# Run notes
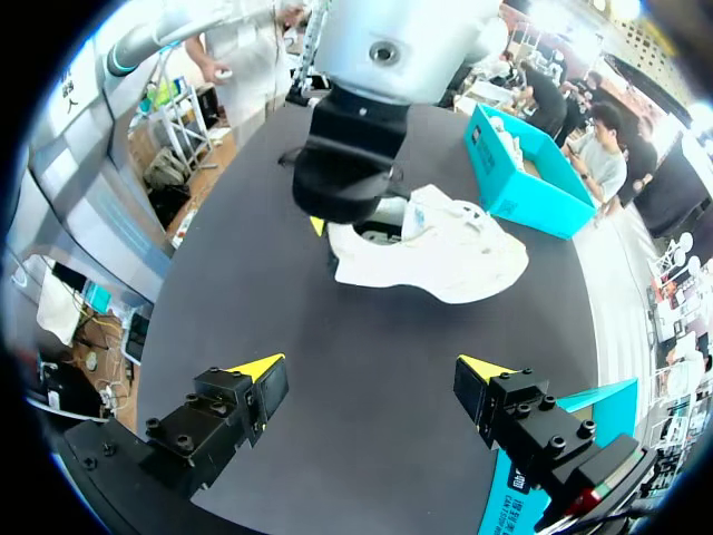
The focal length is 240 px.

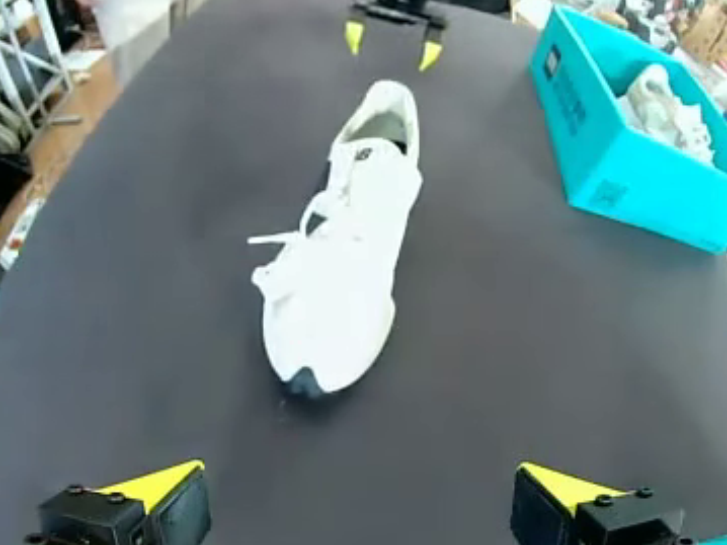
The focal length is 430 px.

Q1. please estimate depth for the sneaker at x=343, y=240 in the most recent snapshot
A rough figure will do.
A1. Approximately 0.31 m.

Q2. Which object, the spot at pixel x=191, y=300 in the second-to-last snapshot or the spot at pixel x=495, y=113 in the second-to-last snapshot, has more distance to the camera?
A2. The spot at pixel x=495, y=113 in the second-to-last snapshot.

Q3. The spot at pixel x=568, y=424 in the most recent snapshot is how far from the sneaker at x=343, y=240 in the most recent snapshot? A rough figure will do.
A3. Approximately 0.26 m.

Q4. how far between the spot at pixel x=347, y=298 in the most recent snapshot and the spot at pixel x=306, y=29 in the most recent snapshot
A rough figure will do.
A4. Approximately 0.58 m.

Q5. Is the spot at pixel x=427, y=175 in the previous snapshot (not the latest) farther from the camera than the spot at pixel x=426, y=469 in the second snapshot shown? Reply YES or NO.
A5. YES.

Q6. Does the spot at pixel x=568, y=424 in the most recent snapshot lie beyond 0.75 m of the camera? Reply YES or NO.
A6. NO.

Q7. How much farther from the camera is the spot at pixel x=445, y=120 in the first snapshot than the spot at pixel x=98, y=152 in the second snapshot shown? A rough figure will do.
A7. 0.22 m.

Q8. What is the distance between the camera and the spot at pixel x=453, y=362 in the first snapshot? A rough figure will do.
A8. Approximately 0.33 m.

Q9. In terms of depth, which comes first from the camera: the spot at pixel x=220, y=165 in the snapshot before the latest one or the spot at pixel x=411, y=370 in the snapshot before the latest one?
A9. The spot at pixel x=411, y=370 in the snapshot before the latest one.

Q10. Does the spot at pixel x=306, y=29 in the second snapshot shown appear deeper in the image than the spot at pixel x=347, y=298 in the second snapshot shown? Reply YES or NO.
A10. YES.

